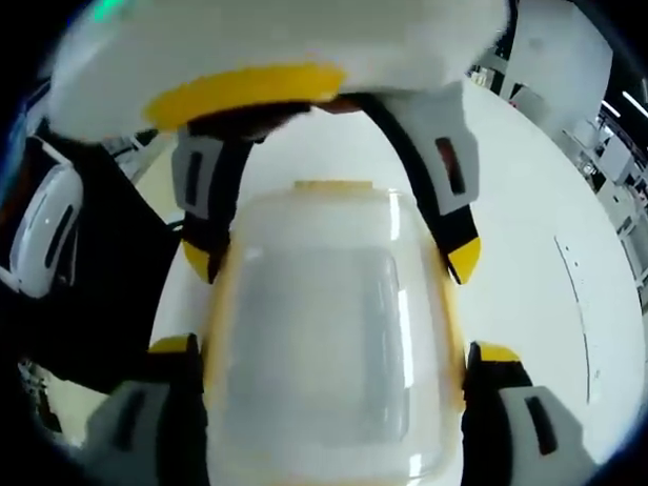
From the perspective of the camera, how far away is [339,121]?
0.395 metres

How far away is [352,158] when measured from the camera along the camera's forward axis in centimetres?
31.5

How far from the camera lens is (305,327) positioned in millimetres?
179

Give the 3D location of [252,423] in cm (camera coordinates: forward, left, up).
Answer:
(12.9, 6.0, -14.6)

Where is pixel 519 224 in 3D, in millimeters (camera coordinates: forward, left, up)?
(235, -290, 29)

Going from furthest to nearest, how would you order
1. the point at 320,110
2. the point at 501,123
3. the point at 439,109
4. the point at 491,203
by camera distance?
1. the point at 501,123
2. the point at 320,110
3. the point at 491,203
4. the point at 439,109

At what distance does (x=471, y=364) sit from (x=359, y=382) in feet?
0.328

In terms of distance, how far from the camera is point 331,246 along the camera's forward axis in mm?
226

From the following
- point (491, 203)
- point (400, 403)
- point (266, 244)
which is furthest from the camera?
point (491, 203)

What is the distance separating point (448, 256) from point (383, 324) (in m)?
0.098

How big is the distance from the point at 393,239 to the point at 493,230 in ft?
0.490

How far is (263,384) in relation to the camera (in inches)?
5.92

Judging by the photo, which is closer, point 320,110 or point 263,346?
point 263,346

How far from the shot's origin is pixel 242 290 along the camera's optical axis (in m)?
0.200

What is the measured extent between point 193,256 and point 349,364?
0.463ft

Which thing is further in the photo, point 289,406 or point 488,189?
point 488,189

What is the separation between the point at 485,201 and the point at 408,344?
243 millimetres

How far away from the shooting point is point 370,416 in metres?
0.132

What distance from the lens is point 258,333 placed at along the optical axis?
176 mm

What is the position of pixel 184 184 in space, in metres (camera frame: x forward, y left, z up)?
(0.089, 0.067, 0.028)

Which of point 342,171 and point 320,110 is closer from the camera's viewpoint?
point 342,171

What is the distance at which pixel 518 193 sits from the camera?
10.88 inches

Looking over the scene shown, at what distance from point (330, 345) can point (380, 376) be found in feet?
0.160
